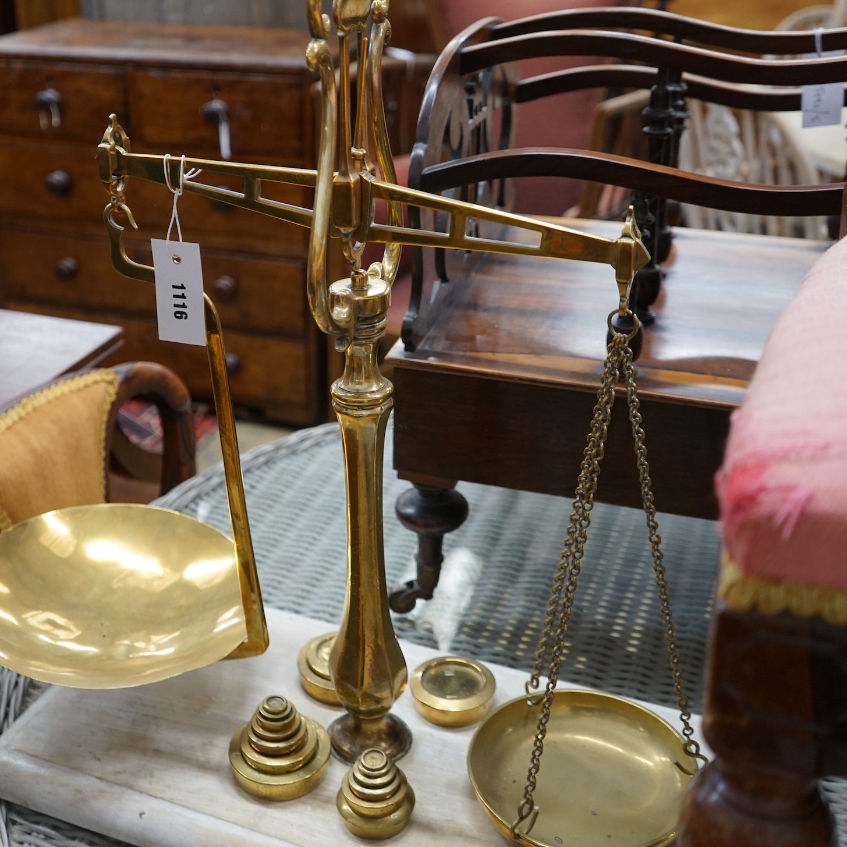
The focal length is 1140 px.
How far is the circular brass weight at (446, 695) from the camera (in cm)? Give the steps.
Edges: (409, 687), (495, 687)
True span ≈ 7.2 cm
Span in pixels = 495 − 409 = 86 px
Distance = focal length × true span / span in pixels = 1140 × 7.2 / 86 = 95.4 cm
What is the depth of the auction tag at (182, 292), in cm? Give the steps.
Edges: (175, 240), (184, 343)
True span ≈ 7.3 cm
Span in pixels = √((184 − 175)² + (343 − 240)²) = 103 px
Distance = focal length × true span / span in pixels = 1140 × 7.3 / 103 = 80.8 cm
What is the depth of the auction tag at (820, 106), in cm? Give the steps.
Edges: (822, 84), (822, 126)
True span ≈ 4.8 cm
Span in pixels = 126 − 84 = 42 px
Distance = focal length × true span / span in pixels = 1140 × 4.8 / 42 = 130.3 cm
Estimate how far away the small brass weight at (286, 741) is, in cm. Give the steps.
Edges: (307, 717), (249, 793)
True span ≈ 7.3 cm
Span in pixels = √((307 − 249)² + (793 − 717)²) = 96 px
Distance = focal length × true span / span in pixels = 1140 × 7.3 / 96 = 86.7 cm
